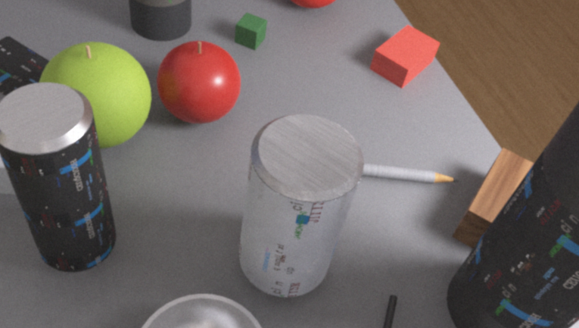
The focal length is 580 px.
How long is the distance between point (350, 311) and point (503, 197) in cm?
14.7

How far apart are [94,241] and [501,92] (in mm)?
1634

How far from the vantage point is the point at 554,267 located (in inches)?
12.31

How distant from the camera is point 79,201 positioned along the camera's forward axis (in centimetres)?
33.7

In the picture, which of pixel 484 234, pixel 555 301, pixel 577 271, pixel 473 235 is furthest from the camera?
pixel 473 235

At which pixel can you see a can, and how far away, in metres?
(57, 173), 0.310 metres

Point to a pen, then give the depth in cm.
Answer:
(405, 174), 47.8 cm

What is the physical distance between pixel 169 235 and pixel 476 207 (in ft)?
0.75

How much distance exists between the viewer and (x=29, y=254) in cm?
39.9

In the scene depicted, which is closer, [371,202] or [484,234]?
[484,234]

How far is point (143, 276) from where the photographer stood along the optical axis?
400 mm

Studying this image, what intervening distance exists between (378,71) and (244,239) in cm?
26.0

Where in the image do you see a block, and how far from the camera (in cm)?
(250, 31), 55.3 cm

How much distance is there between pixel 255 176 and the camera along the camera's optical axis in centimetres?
32.4

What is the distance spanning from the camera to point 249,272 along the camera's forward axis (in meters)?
0.40

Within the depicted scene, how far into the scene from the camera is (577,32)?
204.5cm

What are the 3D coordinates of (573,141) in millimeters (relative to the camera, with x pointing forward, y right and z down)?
(280, 136, -11)

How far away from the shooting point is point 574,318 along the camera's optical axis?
1.137ft

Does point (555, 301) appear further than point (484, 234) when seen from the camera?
No

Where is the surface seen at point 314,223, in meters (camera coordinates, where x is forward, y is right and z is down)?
(0.330, 0.014, 0.034)
